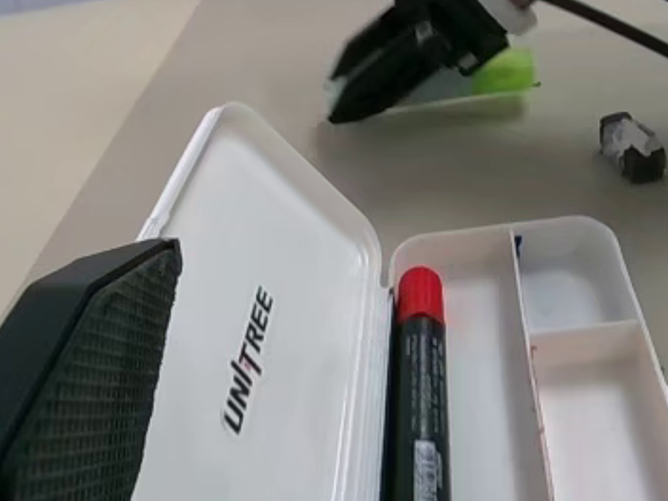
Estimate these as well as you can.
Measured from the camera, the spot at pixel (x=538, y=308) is 26.5 cm away.
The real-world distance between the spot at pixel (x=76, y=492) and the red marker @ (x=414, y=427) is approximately 15.3 cm.
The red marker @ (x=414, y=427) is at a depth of 21.3 cm.
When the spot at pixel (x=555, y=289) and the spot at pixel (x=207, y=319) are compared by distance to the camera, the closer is the spot at pixel (x=207, y=319).
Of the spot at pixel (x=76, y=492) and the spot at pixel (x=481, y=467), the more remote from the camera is the spot at pixel (x=481, y=467).
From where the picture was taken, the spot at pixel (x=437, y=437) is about 21.3 cm away.
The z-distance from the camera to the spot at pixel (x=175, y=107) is 48.2 cm.
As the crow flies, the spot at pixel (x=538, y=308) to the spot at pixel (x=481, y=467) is 6.9 cm.
